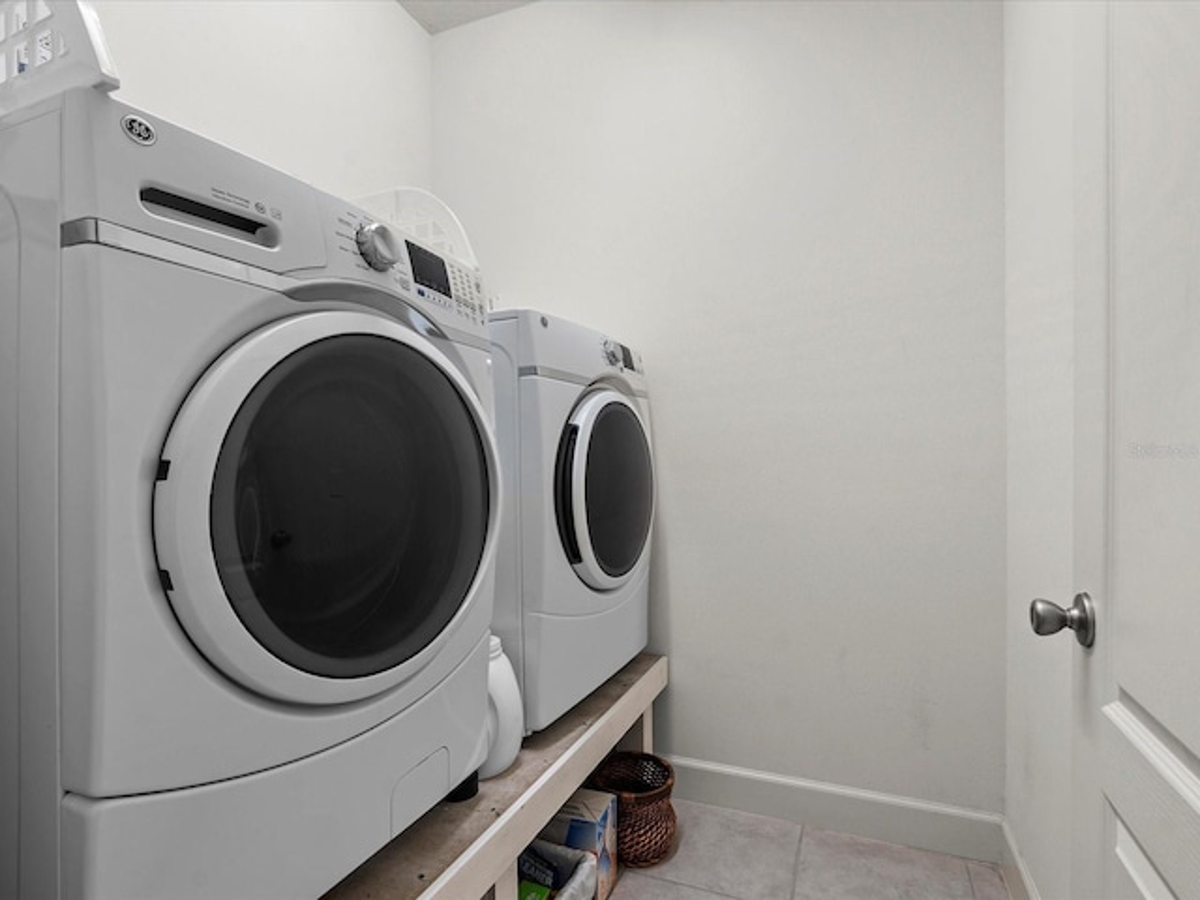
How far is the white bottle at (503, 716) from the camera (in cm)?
119.3
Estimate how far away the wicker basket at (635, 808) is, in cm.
157.1
